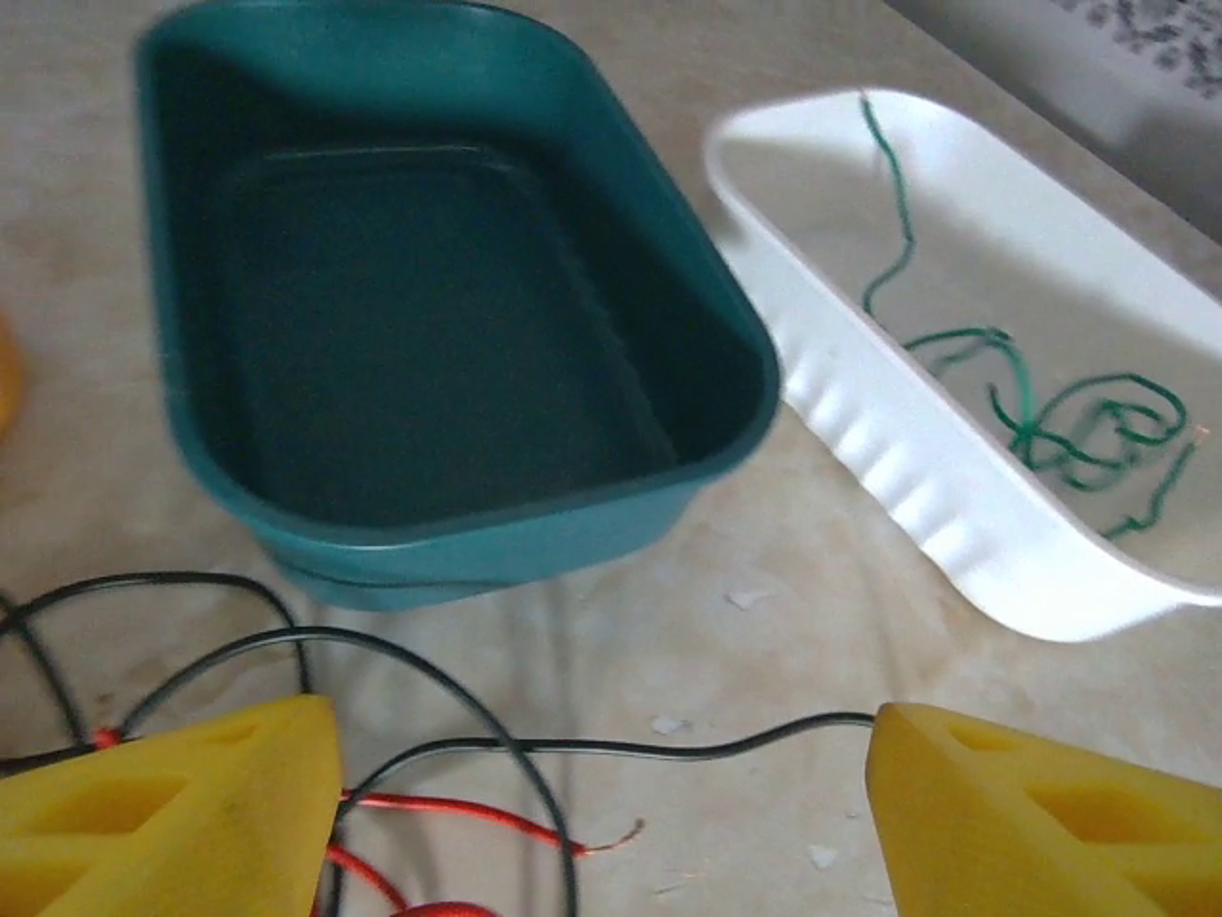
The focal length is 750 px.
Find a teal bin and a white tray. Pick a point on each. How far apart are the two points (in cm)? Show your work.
Teal bin: pixel (464, 352), depth ≈ 28.1 cm
White tray: pixel (1016, 256), depth ≈ 34.5 cm
Difference across the image ≈ 24.9 cm
Depth difference = 34.5 − 28.1 = 6.4 cm
Straight-line distance = √(difference across the image² + depth difference²) = √(24.9² + 6.4²) = 25.7 cm
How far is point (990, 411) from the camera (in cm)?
32.3
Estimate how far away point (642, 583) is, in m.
0.244
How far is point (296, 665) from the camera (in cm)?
20.7
